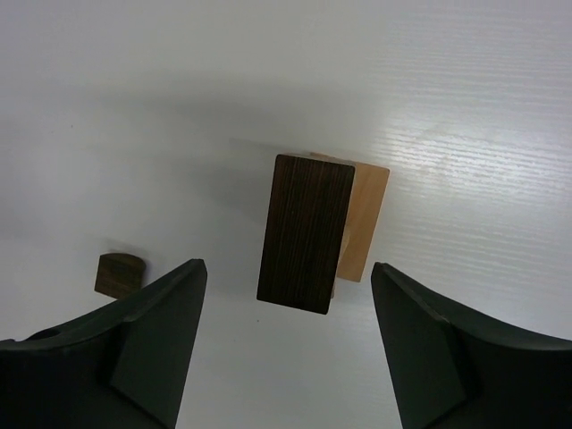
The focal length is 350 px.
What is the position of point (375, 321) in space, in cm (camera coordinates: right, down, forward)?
(5.8, 7.1, 24.4)

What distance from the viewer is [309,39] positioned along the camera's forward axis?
21.6 centimetres

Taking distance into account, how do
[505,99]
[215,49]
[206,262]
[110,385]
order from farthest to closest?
1. [206,262]
2. [215,49]
3. [505,99]
4. [110,385]

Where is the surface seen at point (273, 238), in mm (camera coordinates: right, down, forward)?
(-8, 8, 138)

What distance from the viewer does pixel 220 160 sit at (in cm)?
24.0

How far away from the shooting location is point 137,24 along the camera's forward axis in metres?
0.231

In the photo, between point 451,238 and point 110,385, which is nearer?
point 110,385

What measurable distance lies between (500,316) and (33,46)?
37.2 centimetres

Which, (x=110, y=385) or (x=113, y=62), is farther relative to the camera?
(x=113, y=62)

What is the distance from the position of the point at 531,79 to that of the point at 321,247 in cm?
16.9

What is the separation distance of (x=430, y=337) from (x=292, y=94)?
178 mm

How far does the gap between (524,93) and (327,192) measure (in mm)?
154

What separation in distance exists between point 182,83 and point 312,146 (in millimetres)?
97

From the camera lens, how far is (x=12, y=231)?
28.0 cm

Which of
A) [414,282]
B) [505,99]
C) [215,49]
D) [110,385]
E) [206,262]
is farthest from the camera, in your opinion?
[206,262]

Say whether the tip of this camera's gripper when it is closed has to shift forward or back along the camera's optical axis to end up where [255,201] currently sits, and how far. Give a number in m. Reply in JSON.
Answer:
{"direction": "forward", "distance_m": 0.093}

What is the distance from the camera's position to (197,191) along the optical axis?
0.247m

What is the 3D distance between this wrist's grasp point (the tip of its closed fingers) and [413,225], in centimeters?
11.4

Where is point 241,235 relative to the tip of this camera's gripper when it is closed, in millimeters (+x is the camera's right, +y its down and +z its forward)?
(-33, -10, 99)

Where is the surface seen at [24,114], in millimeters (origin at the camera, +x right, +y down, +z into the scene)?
(-199, -77, 258)

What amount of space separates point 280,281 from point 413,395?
0.205 feet

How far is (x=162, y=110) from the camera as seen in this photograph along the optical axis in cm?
24.0

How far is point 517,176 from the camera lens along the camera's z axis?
0.692 ft

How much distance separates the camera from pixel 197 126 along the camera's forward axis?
0.238 meters

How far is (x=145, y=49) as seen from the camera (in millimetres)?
234

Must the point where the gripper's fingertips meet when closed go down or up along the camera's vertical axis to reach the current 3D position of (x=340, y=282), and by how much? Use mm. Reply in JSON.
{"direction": "down", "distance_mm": 23}

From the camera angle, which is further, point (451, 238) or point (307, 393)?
point (307, 393)
